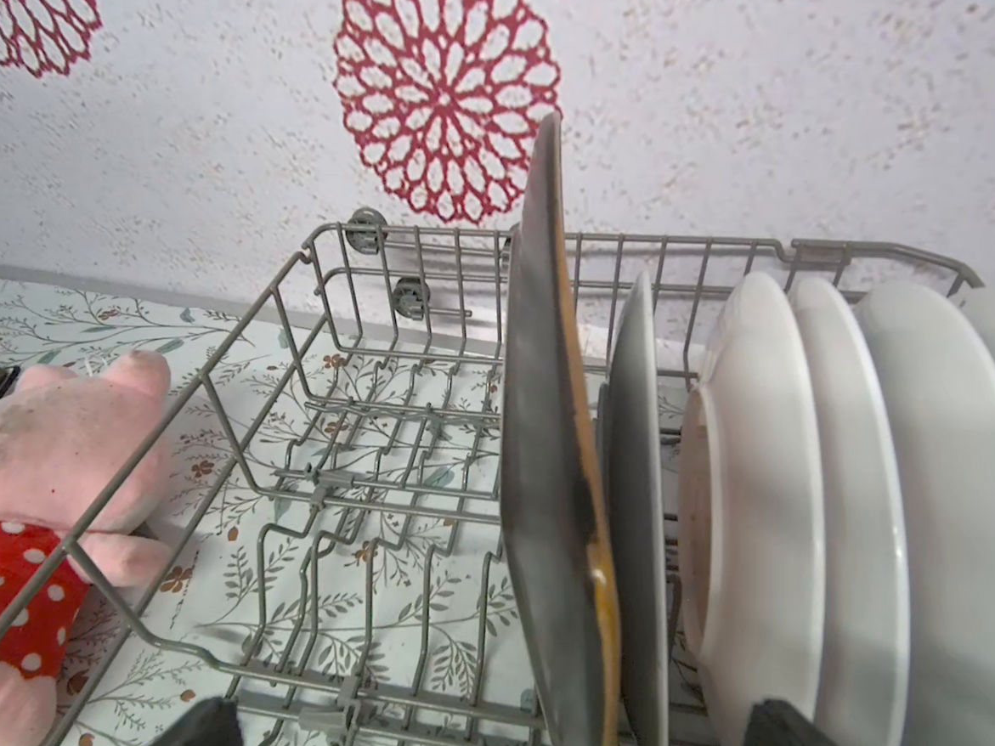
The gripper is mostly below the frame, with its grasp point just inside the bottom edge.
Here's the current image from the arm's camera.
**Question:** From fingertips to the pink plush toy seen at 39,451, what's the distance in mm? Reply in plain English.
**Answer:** Distance from the fingertips to the pink plush toy seen at 39,451: 307 millimetres.

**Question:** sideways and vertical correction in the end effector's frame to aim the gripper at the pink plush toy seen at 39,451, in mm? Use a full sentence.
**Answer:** Shift 231 millimetres to the left and 63 millimetres down.

